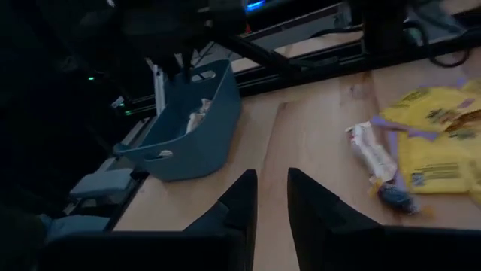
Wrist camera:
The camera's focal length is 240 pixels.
(1) Right or left: which way to slide the gripper toward the yellow packet at (428, 110)?
Solution: Right
